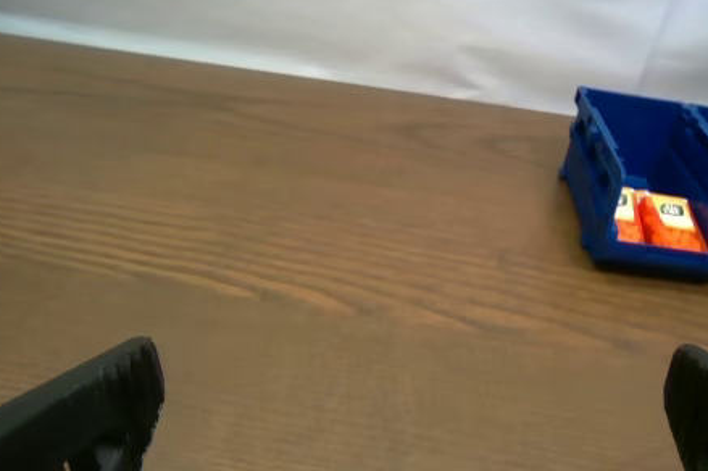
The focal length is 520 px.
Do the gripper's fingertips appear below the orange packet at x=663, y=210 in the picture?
Yes.
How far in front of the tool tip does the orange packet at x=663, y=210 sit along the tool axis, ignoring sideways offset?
Approx. 27.5cm.
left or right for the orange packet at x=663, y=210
That's right.
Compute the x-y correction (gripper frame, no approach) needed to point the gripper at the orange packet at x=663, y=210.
You'd move 17.4cm to the right and 11.6cm down.
